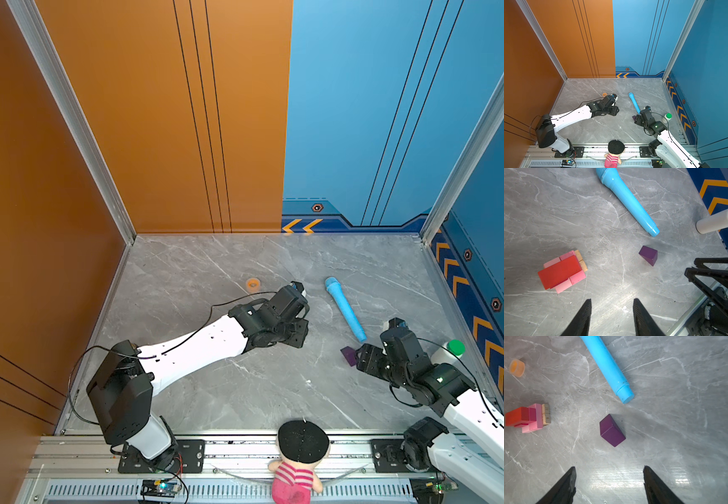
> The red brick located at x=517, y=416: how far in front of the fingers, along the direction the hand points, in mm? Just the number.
127
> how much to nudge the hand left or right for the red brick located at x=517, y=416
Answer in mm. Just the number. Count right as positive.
-202
